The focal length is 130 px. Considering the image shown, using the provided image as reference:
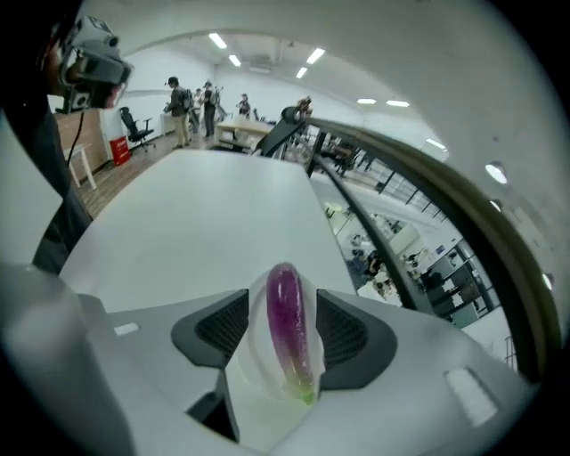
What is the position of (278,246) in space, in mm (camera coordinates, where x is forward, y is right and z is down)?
(265, -14, 39)

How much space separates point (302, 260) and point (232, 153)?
22.31 inches

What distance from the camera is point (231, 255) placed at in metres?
0.22

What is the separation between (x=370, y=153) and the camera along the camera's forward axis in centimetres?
34.4

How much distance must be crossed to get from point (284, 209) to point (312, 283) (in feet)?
0.65

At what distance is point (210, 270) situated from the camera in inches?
7.67

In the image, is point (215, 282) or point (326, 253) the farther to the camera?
point (326, 253)

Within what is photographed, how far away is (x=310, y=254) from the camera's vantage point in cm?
27.2

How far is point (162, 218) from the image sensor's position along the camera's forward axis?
22.8 centimetres

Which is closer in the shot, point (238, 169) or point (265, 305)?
point (265, 305)

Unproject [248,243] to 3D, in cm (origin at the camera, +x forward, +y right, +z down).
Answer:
(25.2, -7.1, 3.2)

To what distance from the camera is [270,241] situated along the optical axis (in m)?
0.27

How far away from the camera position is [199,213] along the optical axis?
0.879ft

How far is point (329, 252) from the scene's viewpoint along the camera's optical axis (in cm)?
28.8

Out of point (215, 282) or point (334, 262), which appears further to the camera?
point (334, 262)

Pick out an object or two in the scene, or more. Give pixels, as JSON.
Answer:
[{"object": "eggplant", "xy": [289, 329]}, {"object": "plate", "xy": [246, 365]}]

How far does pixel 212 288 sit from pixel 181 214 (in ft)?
0.60

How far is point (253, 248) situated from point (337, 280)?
0.565ft
